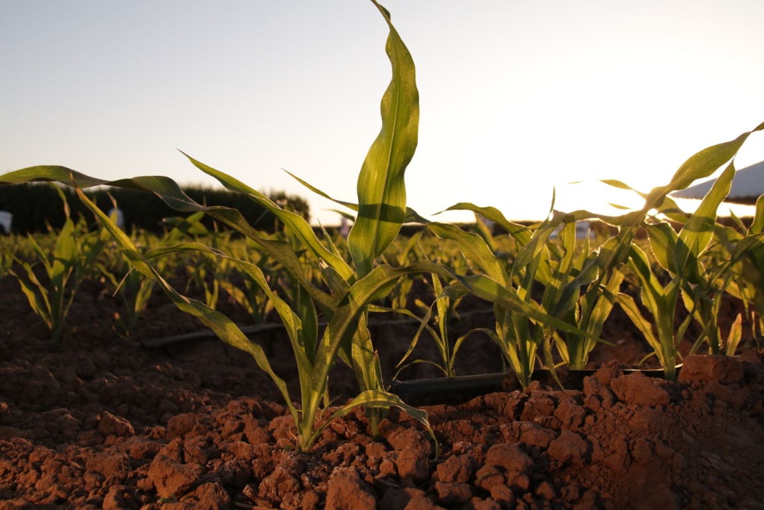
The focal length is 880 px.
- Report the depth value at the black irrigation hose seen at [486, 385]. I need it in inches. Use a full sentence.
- The black irrigation hose seen at [486, 385] lies at roughly 46.6 inches from the camera.
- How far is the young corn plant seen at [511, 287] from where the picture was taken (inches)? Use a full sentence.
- The distance between the camera and the young corn plant seen at [511, 287] comes out to 42.2 inches.
